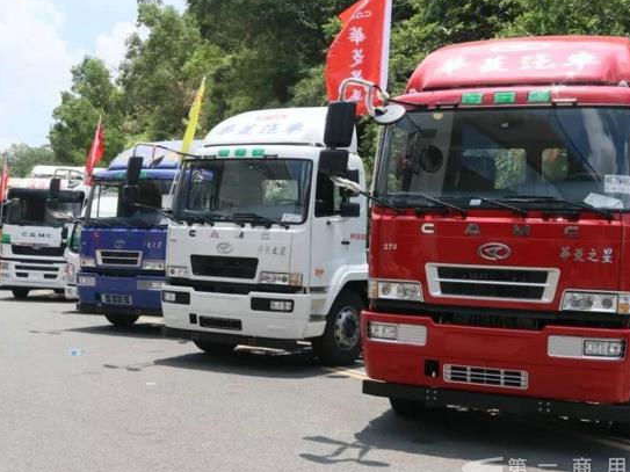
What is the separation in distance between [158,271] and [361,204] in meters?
3.78

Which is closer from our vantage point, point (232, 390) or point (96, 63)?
point (232, 390)

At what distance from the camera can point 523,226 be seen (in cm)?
644

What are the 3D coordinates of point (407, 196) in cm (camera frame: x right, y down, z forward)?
(72, -31, 695)

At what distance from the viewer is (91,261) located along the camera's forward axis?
544 inches

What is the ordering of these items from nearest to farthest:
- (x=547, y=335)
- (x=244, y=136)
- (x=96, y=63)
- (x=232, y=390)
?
(x=547, y=335), (x=232, y=390), (x=244, y=136), (x=96, y=63)

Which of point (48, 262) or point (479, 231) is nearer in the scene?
point (479, 231)

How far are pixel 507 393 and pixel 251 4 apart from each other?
2119 centimetres

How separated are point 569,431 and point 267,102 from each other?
21.2 meters

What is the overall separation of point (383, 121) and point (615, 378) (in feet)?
8.43

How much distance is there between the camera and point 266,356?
11799 millimetres

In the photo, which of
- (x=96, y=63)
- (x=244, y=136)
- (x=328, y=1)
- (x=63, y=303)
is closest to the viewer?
(x=244, y=136)

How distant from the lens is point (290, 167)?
10.3 metres

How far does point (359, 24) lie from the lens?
13382 mm

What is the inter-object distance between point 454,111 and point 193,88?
105ft

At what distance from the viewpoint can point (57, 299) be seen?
71.4ft

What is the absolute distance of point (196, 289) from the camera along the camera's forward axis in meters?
10.5

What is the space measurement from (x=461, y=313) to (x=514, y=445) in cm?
118

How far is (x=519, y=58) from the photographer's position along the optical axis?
7.29 meters

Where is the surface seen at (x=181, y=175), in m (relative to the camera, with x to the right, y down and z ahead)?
(-1.63, -0.74, 10.90)

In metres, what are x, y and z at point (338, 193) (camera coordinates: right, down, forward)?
(0.28, -0.51, 10.64)

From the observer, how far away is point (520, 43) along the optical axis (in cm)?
755

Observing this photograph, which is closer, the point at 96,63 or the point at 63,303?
the point at 63,303
